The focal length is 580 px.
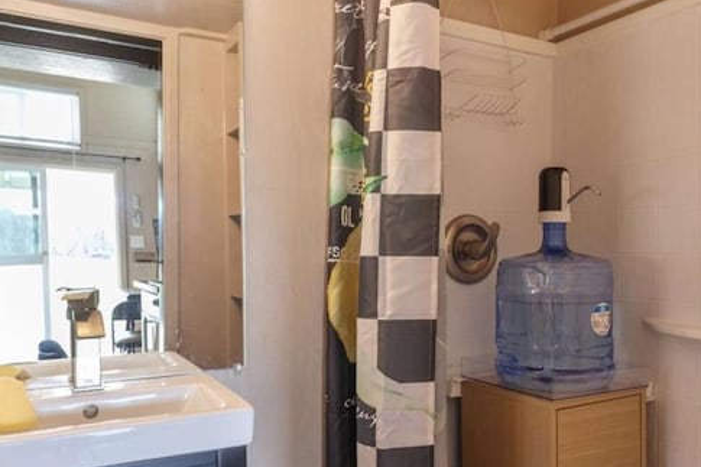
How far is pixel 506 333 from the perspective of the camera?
152 centimetres

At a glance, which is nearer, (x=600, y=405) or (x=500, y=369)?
(x=600, y=405)

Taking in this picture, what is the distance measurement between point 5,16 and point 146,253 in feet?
1.68

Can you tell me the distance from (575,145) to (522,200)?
224 mm

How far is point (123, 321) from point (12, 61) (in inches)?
21.3

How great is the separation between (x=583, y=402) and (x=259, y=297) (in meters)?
0.76

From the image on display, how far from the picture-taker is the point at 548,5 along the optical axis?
1.79 metres

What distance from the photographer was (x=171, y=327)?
128cm

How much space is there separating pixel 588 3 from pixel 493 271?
32.8 inches

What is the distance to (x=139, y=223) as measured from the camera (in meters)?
1.24

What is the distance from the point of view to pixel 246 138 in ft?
4.39

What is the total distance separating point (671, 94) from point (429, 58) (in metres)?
0.69

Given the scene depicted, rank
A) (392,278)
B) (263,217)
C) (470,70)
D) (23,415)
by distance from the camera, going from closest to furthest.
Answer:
(23,415), (392,278), (263,217), (470,70)

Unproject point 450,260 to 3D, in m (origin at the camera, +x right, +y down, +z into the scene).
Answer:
(0.27, 0.07, 1.55)

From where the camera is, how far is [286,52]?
1.39 m

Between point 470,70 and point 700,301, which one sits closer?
point 700,301

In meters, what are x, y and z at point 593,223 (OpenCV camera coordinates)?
(0.70, -0.03, 1.63)

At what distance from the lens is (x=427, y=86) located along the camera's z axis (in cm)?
116

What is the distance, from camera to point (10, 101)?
116 cm

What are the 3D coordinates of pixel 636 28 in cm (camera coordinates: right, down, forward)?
(75, -54, 150)

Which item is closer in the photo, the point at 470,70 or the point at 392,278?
the point at 392,278

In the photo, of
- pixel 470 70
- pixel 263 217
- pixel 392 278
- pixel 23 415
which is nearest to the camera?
pixel 23 415

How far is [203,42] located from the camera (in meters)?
1.32
